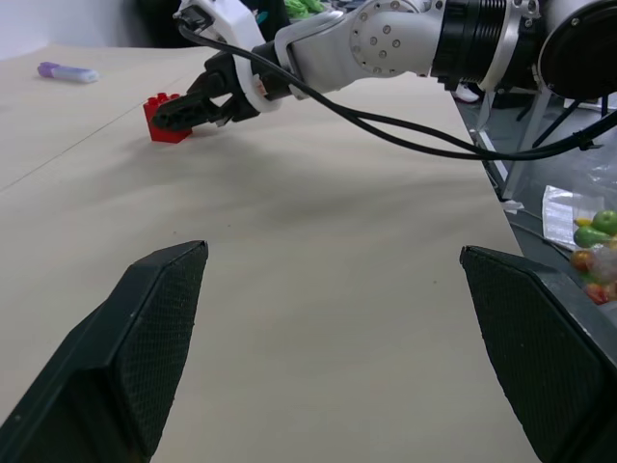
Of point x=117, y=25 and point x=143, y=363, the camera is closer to point x=143, y=363.
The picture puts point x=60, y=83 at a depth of 594 millimeters.
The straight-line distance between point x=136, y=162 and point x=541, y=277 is 354 millimeters.
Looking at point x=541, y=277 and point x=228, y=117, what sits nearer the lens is point x=541, y=277.
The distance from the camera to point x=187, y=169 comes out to 334 millimeters.
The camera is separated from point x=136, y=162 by 353 millimeters.
